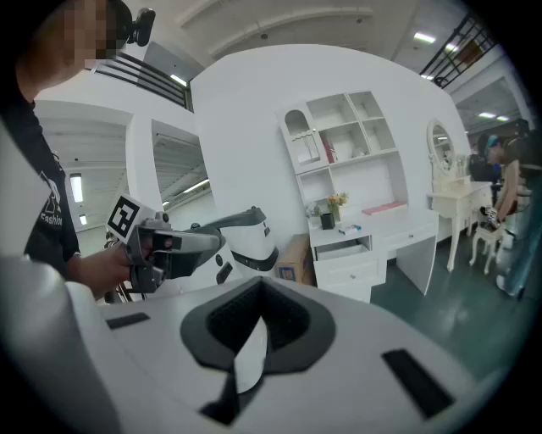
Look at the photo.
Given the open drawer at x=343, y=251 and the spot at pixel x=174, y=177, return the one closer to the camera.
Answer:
The open drawer at x=343, y=251.
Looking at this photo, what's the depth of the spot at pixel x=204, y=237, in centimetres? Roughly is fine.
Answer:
18 centimetres.
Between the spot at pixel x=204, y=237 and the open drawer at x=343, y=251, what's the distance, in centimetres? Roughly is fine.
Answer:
94 centimetres.
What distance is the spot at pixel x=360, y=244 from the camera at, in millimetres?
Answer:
798 millimetres.
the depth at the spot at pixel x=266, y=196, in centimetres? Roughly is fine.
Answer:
144 centimetres.
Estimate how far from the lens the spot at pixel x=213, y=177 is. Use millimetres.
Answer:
1629 millimetres.
